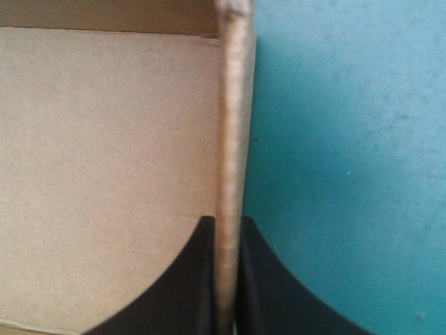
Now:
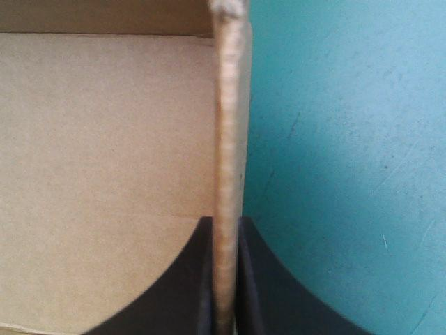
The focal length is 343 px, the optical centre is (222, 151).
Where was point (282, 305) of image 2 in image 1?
on the gripper
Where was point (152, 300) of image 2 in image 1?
on the gripper
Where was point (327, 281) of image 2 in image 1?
hidden
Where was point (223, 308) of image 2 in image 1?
moved
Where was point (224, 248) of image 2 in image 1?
moved
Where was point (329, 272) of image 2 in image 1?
hidden
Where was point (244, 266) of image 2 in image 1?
on the gripper
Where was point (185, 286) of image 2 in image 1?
on the gripper
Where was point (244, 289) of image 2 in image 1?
on the gripper
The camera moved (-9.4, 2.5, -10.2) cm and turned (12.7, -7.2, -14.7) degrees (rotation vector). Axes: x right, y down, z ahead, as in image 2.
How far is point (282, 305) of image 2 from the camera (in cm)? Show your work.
Same point in image 1: it moves with the camera, so can't triangulate
Estimated depth ≈ 7.0 cm
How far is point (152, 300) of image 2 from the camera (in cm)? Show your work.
Same point in image 1: it moves with the camera, so can't triangulate
Estimated depth ≈ 7.1 cm
